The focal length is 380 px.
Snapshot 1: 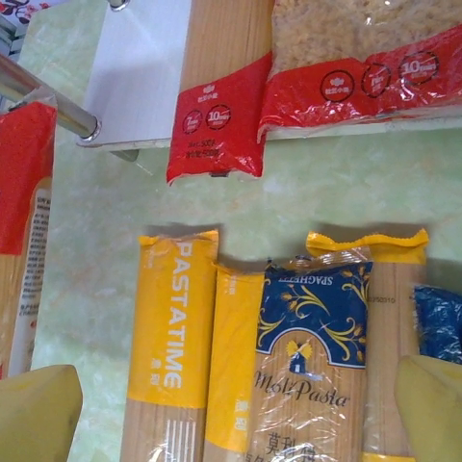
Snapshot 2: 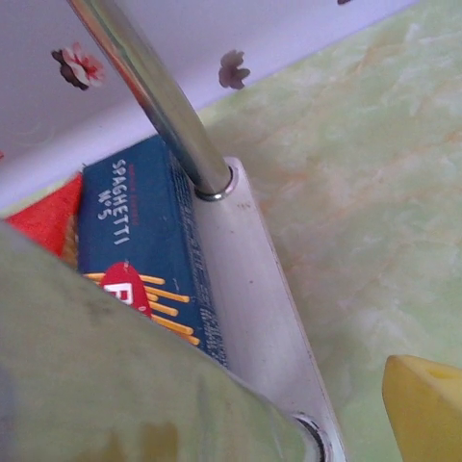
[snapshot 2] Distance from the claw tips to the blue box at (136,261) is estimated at 10.9 centimetres.
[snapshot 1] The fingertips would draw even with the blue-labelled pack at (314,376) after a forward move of 12.1 centimetres.
